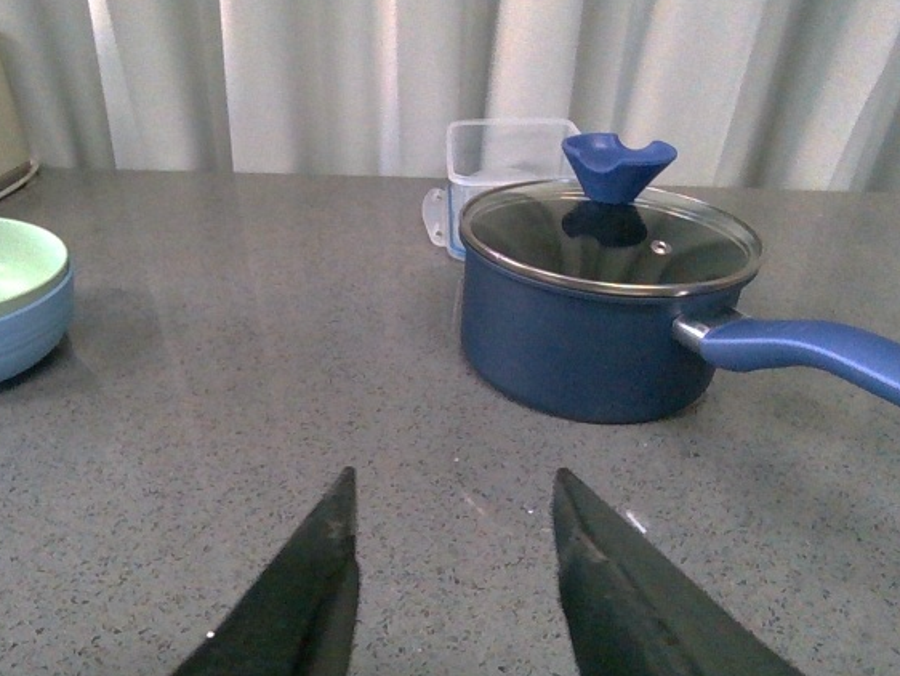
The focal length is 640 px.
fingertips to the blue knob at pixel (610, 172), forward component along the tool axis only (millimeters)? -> 265 mm
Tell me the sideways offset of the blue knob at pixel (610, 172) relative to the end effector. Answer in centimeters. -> 11.0 cm to the right
